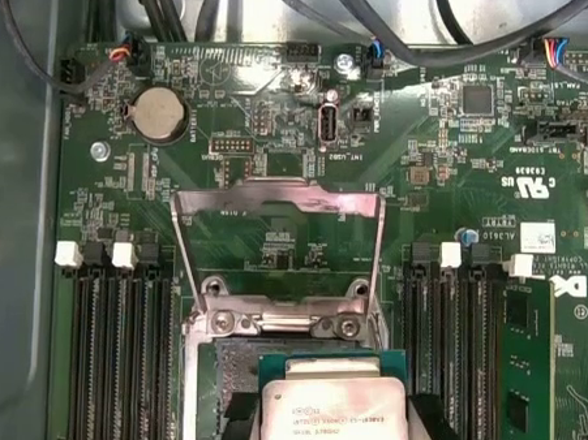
**What is the distance between the camera and pixel x=61, y=374?**
7.7 in

**Of pixel x=318, y=379 and pixel x=579, y=90, which lies nearer to the camera?**
Pixel x=318, y=379

**Camera distance of the cpu cover at x=278, y=201?**
7.8 in

**Is the separation between pixel x=473, y=117 and the camera under 14 in?**
Yes

**Quick sanity check: pixel x=387, y=169 more than 10 in out from the camera?**
No

